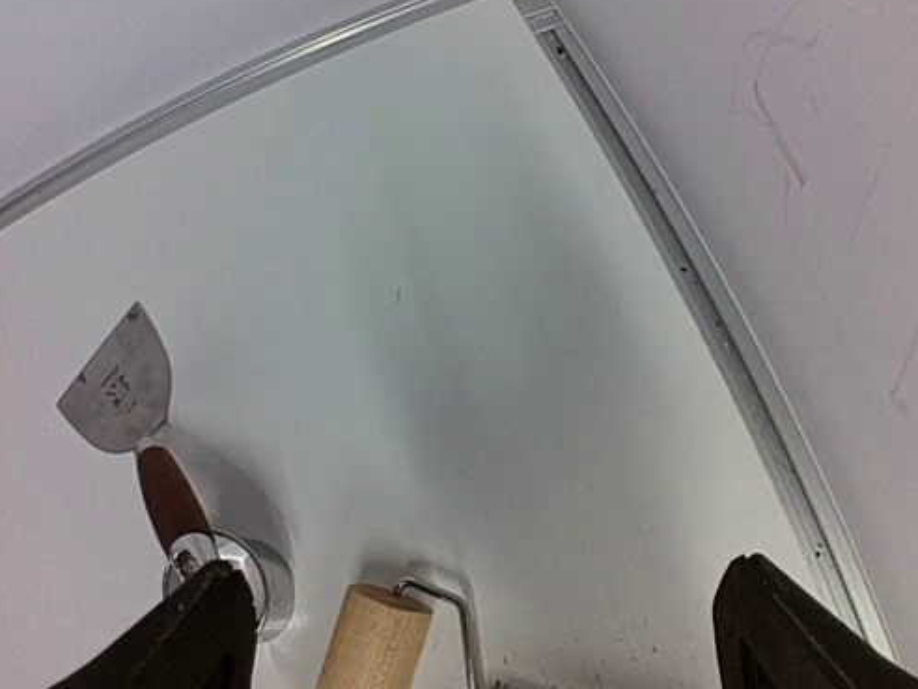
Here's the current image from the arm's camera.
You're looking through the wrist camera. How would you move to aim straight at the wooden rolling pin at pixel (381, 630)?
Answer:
left by 4.9cm, down by 15.8cm
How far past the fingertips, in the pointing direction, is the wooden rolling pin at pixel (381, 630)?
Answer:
8.9cm
